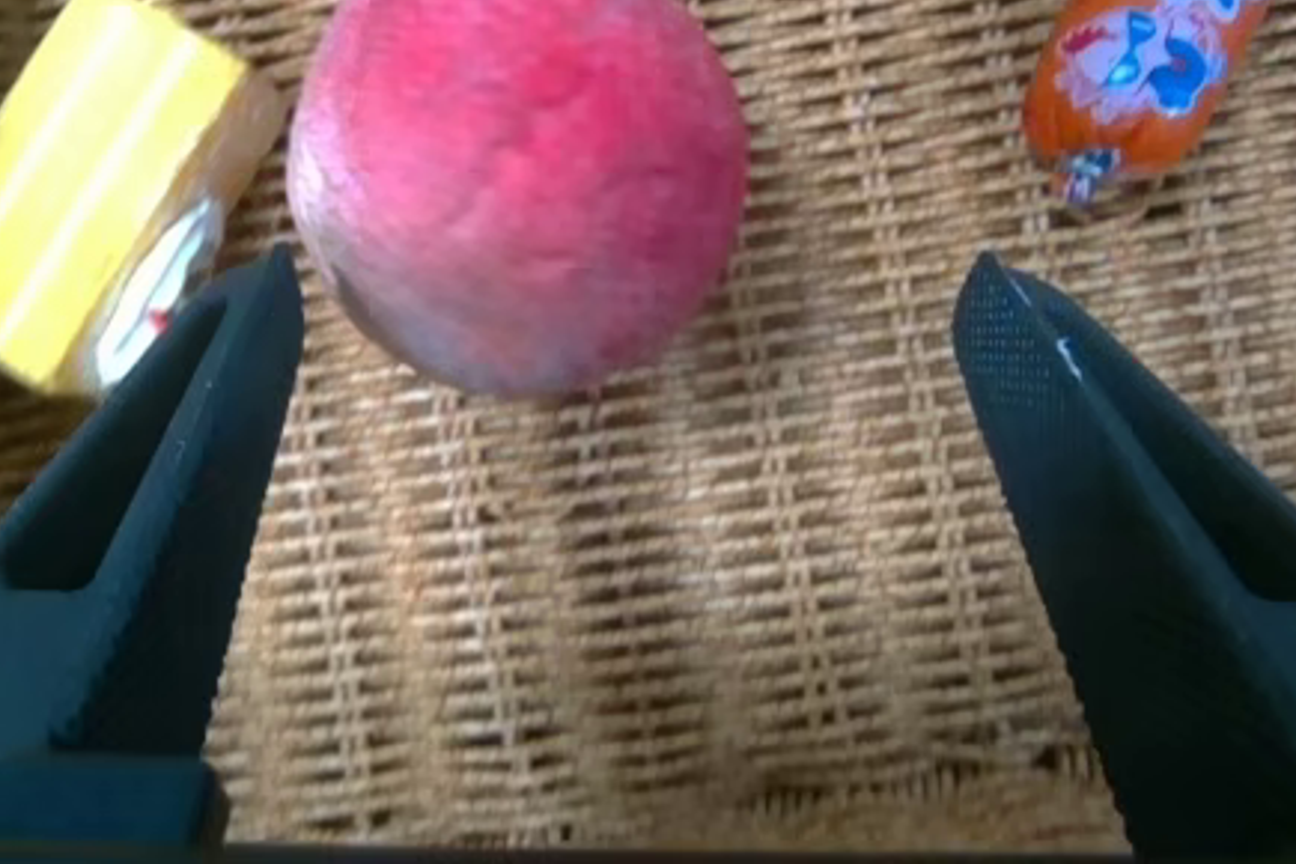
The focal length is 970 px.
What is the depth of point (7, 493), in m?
0.182
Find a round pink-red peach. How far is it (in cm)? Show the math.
Location: (516, 147)
Edge pixels: (310, 59), (726, 267)
Size in pixels = √((726 - 310)² + (267 - 59)²) = 465 px
True size ≈ 6.2 cm
Depth = focal length × true size / size in pixels = 970 × 6.2 / 465 = 12.9 cm
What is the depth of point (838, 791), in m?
0.175
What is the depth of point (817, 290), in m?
0.181
